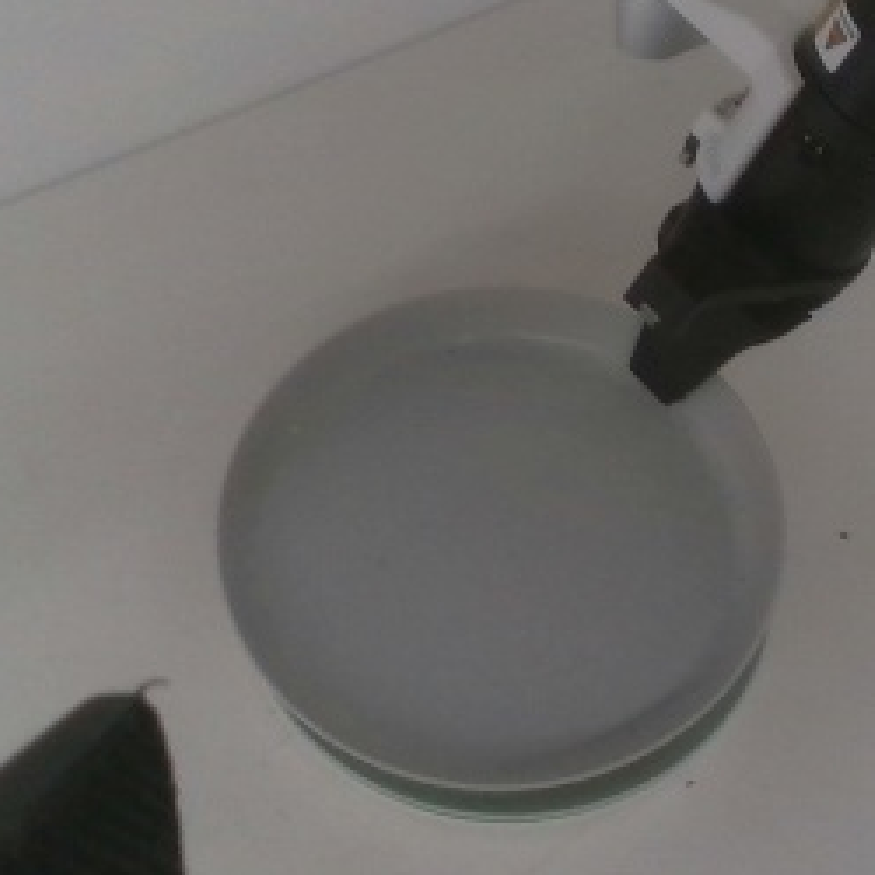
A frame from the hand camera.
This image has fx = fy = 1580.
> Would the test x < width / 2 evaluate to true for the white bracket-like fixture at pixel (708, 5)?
no
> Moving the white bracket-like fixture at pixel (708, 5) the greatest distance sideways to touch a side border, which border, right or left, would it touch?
left
